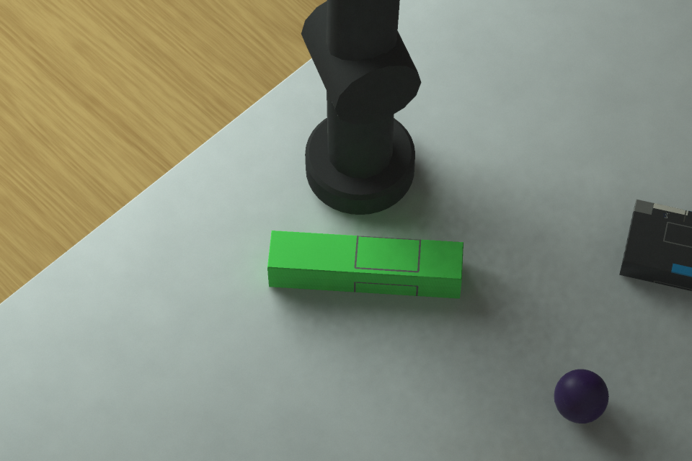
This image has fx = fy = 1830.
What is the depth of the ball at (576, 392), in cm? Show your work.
Physical size ≈ 4.9 cm
Edges: (561, 377), (600, 415)
Size in the image = √((600 − 561)² + (415 − 377)²) = 54 px
Depth = focal length × physical size / size in the image = 1830 × 4.9 / 54 = 166.1 cm
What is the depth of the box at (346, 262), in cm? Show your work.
Physical size ≈ 18.4 cm
Edges: (268, 258), (461, 270)
Size in the image = √((461 − 268)² + (270 − 258)²) = 193 px
Depth = focal length × physical size / size in the image = 1830 × 18.4 / 193 = 174.5 cm
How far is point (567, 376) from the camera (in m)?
1.677
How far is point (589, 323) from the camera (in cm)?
175.3
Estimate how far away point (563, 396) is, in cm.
166.9
